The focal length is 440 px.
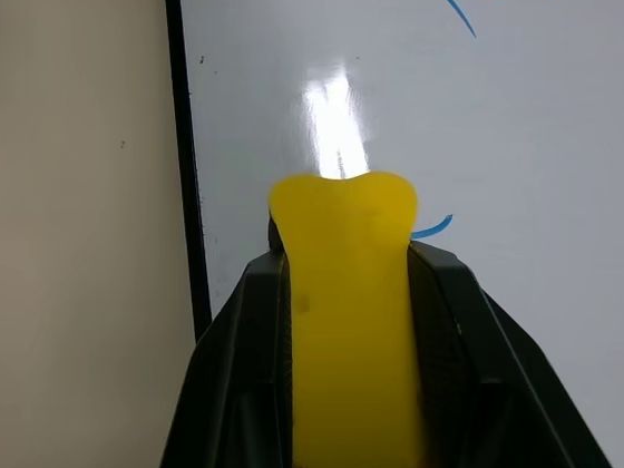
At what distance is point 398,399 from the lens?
0.078 metres

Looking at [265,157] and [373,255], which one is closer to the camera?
[373,255]

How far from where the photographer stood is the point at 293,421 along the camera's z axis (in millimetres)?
74

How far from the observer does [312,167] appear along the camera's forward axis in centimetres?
12.9

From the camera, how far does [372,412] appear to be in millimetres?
78

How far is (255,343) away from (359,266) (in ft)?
0.106

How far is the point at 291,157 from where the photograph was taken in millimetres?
130

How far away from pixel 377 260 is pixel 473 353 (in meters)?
0.032

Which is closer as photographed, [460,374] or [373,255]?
[460,374]

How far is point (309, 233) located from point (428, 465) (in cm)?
4.8

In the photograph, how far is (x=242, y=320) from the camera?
0.070m

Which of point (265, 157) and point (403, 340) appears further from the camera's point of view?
point (265, 157)

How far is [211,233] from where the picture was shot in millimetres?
124

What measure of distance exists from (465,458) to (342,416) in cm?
2.1

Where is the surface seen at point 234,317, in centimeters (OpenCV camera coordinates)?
(-1.3, 1.4, 7.2)

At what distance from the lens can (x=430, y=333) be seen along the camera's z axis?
76mm

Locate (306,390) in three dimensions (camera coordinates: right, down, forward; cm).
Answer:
(-0.1, 2.8, 7.9)

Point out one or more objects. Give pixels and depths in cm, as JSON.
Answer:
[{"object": "short blue stroke", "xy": [435, 227], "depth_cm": 12.7}, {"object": "yellow eraser", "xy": [349, 313], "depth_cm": 8.5}]
